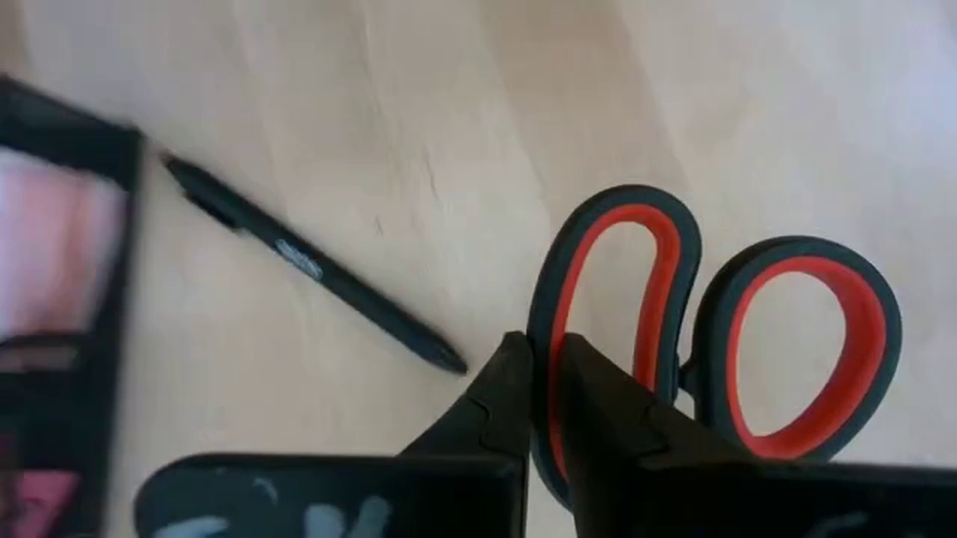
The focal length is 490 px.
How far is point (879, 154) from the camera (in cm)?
15.1
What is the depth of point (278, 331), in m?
0.174
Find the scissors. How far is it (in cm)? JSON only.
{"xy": [826, 426], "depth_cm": 9.9}
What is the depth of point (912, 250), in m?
0.148
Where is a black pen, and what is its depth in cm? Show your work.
Position in the image: (207, 192)
Opposite edges: (163, 161), (464, 372)
Size in the image = √((464 - 163)² + (372 - 161)²) = 368 px
Real size ≈ 13.4 cm
Depth = focal length × real size / size in the image = 490 × 13.4 / 368 = 17.8 cm
